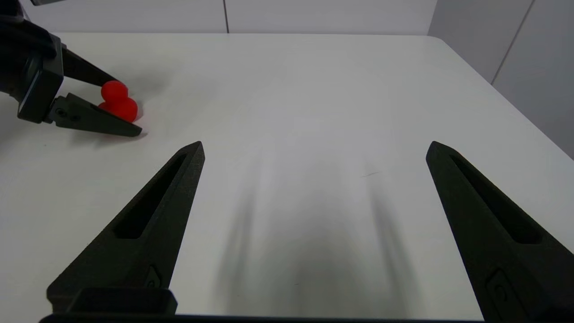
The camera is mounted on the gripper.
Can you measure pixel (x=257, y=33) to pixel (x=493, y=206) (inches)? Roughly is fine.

23in

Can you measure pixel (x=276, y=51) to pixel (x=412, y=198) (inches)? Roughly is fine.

14in

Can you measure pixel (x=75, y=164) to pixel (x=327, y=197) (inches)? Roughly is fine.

11in

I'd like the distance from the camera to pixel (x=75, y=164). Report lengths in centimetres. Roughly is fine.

31cm

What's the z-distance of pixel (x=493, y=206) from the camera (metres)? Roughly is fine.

0.10m

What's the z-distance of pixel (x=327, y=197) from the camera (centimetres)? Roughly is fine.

28cm

